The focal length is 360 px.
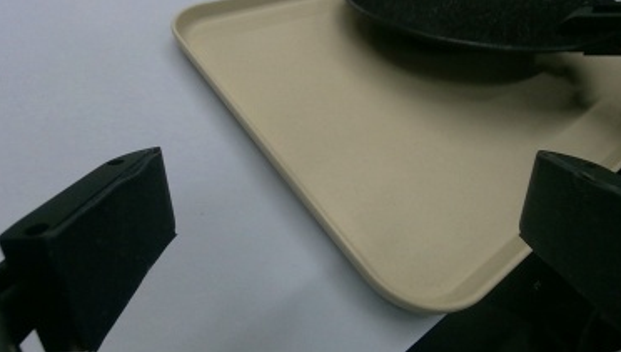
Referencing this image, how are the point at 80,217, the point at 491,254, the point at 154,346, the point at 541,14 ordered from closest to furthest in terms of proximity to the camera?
the point at 80,217, the point at 154,346, the point at 491,254, the point at 541,14

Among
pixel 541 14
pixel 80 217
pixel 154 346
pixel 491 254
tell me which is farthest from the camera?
pixel 541 14

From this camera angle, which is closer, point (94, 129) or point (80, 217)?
point (80, 217)

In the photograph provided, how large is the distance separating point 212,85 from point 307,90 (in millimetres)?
63

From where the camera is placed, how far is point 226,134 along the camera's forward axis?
22.0 cm

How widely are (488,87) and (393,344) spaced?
20.4 cm

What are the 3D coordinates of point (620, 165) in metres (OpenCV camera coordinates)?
(0.195, -0.006, 0.220)

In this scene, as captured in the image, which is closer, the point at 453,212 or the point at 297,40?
the point at 453,212

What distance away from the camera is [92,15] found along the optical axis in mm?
277

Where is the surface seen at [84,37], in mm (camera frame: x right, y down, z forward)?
(-163, -100, 261)

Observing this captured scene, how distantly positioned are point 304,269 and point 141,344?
0.245 feet

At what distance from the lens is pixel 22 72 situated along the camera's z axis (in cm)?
23.5

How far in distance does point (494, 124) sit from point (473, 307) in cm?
13.5

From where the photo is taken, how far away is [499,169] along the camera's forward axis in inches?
8.68

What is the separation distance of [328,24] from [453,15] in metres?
0.107

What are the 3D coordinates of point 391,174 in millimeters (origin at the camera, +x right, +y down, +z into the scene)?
(48, -1, 211)

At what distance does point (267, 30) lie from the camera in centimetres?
28.4

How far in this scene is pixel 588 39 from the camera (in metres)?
0.238

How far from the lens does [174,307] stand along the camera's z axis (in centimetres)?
15.9

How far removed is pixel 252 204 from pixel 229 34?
0.152 m

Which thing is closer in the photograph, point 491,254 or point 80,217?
point 80,217

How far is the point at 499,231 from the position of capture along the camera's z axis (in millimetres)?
193

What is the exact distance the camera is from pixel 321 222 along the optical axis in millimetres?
179
